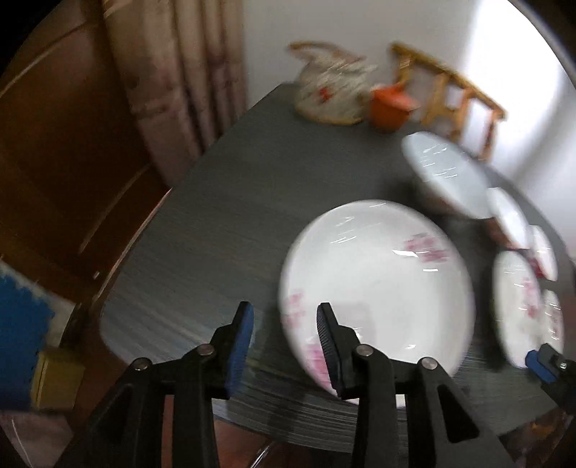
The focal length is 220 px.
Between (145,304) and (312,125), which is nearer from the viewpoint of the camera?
(145,304)

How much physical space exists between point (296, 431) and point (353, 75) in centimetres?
43.9

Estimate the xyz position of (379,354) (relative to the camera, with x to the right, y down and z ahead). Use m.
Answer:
(0.035, 0.039, 0.070)

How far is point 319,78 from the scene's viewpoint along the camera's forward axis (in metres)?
0.259

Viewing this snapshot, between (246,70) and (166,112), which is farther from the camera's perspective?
(246,70)

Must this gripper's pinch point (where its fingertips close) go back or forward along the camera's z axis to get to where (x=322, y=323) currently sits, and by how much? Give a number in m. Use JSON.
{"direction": "back", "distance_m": 0.027}

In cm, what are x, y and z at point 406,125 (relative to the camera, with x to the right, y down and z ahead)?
(25.7, -26.0, 35.9)

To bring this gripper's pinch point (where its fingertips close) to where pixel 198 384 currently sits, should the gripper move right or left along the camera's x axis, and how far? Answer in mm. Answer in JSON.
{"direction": "left", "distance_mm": 27}

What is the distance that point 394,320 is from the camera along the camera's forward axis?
17.0cm

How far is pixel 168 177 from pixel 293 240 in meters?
0.742

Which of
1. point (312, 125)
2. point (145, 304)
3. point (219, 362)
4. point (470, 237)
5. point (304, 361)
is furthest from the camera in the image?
point (312, 125)

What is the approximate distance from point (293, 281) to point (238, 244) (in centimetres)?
7.6

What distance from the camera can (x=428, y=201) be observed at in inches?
8.54

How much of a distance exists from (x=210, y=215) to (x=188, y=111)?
52.4cm

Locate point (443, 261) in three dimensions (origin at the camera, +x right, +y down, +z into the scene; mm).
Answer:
(153, 13, 173)

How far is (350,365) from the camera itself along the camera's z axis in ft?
0.231

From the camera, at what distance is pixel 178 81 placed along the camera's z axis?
1.374ft

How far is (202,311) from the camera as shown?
173mm

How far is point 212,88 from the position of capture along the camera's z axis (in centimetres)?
55.7

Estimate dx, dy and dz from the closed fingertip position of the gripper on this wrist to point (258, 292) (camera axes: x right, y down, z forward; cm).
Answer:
(-2.2, 0.2, 5.4)

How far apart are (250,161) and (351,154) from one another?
14.2cm

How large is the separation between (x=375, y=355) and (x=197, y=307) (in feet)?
0.495

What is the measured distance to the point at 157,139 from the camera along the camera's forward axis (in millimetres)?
561

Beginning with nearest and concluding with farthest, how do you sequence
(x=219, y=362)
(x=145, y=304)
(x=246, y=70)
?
(x=219, y=362)
(x=145, y=304)
(x=246, y=70)

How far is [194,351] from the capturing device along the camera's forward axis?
0.073 metres

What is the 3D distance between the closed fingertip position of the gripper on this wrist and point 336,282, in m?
0.065

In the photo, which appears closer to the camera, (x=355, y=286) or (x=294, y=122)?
(x=355, y=286)
